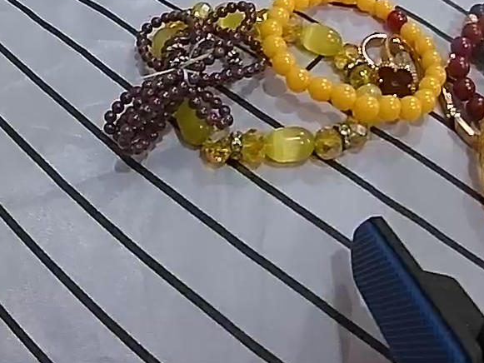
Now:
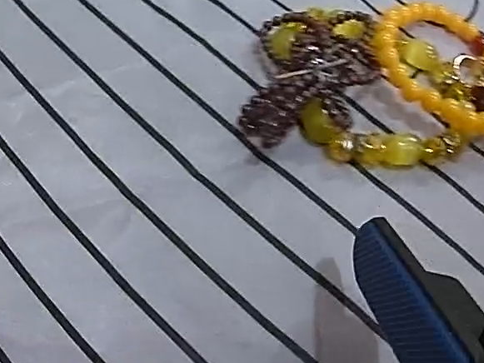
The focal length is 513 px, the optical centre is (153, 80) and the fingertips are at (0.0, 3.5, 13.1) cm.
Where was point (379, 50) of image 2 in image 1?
[264, 39]
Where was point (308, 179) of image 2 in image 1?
[181, 184]
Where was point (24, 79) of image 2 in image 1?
out of view
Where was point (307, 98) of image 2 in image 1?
[170, 98]
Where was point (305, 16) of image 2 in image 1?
[187, 13]
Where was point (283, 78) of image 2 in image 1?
[148, 80]
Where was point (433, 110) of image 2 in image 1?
[326, 98]
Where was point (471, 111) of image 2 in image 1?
[371, 95]
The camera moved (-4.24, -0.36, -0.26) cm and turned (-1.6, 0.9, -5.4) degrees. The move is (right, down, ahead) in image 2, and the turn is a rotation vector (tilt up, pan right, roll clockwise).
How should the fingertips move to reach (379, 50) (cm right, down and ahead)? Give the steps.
Match in image 1: (264, 39)
Lens distortion: too large to triangulate
Depth ≈ 16.1 cm
Right of the camera ≈ 7.6 cm
Down from the camera ≈ -1.0 cm
From the fingertips = (right, down, depth) − fingertips = (7.6, -1.0, 16.1) − (0.0, 3.5, 13.1) = (7.6, -4.5, 3.0) cm
If I closed now, would that point be between the fingertips? no
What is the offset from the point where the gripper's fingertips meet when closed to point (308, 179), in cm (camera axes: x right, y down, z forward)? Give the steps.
Match in image 1: (181, 184)
Lens distortion: small
Without the rotation = (181, 184) rotated by (1.6, -0.9, 5.4) degrees = (164, 171)
Parallax in x = 164 − 308 = -144 px
Pixels from centre = 164 − 153 = 11 px
Depth = (focal length × move right − pixels from centre × move ahead) / parallax = (513 × (-4.24) − 11 × (-0.26)) / (-144) = (-2175.12 − (-2.86)) / (-144) = -2172.26 / (-144) = 15.1 cm
Right of the camera ≈ 4.8 cm
Down from the camera ≈ 3.0 cm
From the fingertips = (right, down, depth) − fingertips = (4.8, 3.0, 15.1) − (0.0, 3.5, 13.1) = (4.8, -0.5, 2.0) cm
If I closed now, would that point be between the fingertips? no
